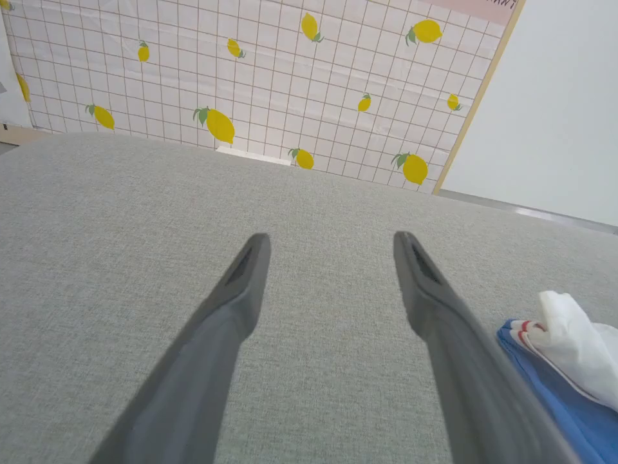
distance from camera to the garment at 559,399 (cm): 18.9
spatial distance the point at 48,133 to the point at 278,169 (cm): 93.5
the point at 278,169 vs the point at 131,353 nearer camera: point at 131,353
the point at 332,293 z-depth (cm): 24.3
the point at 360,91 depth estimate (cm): 81.0
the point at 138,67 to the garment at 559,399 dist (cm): 102.0
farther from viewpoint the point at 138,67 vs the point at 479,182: point at 479,182
